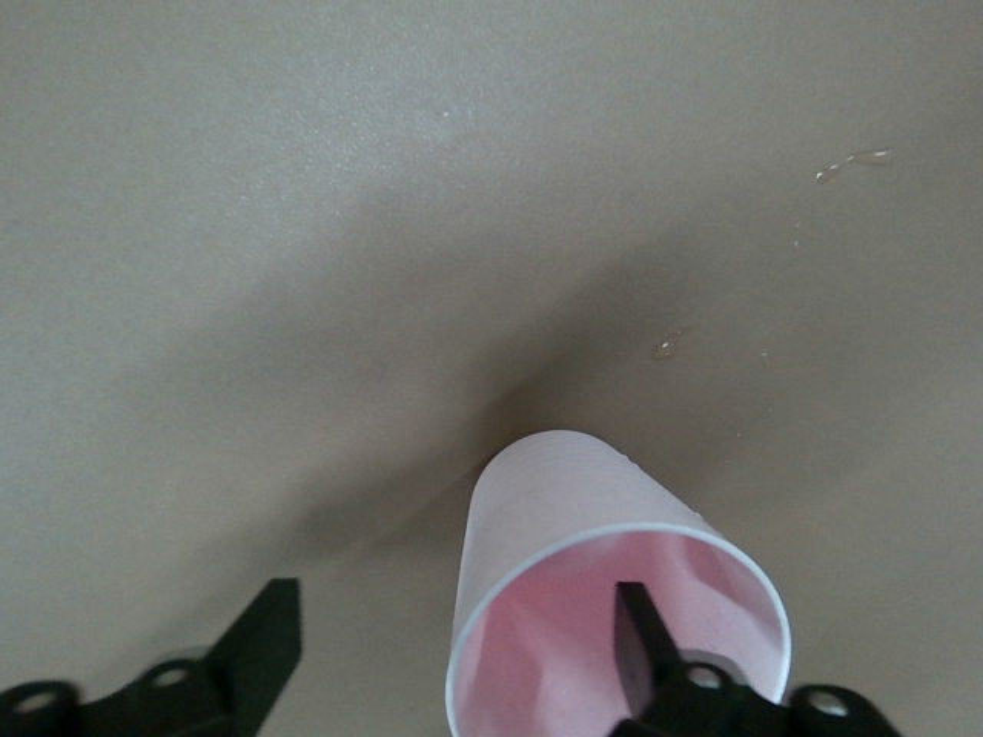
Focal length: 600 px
Measured at the fingertips, my distance to the spill at pixel (879, 157) is 18.7 centimetres.
The depth at the cup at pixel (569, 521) is 12.4 centimetres.
The alignment correction needed for the cup in the tool frame is 2.6 centimetres right and 3.5 centimetres up.
